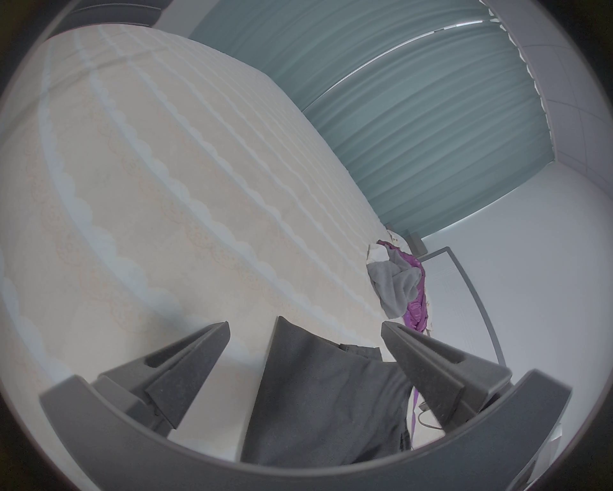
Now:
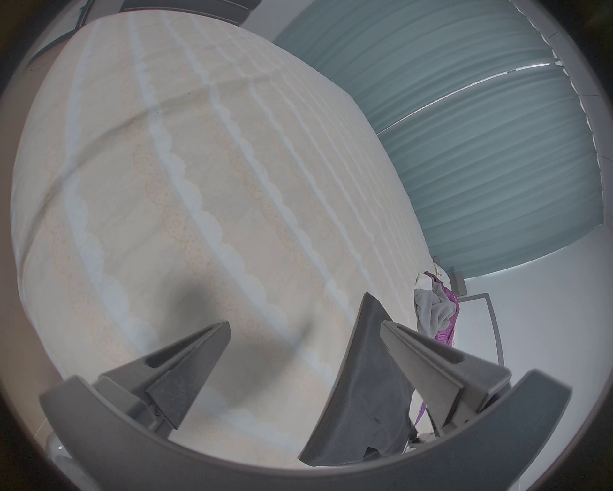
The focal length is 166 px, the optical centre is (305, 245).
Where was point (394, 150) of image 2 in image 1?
[324, 125]
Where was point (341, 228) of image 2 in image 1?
[198, 205]
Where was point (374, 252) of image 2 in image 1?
[281, 231]
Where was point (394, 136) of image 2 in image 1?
[322, 110]
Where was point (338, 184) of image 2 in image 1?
[202, 147]
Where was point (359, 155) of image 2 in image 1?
[261, 120]
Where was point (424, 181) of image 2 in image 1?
[361, 151]
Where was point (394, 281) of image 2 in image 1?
[330, 264]
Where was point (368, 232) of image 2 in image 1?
[267, 204]
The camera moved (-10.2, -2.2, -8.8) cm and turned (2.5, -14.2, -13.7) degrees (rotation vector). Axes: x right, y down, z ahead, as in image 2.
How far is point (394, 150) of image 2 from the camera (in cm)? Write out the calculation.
In image 1: (324, 125)
Lens distortion: too large to triangulate
Depth ≈ 121.8 cm
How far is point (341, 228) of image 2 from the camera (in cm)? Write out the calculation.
In image 1: (198, 205)
Lens distortion: too large to triangulate
Depth ≈ 23.5 cm
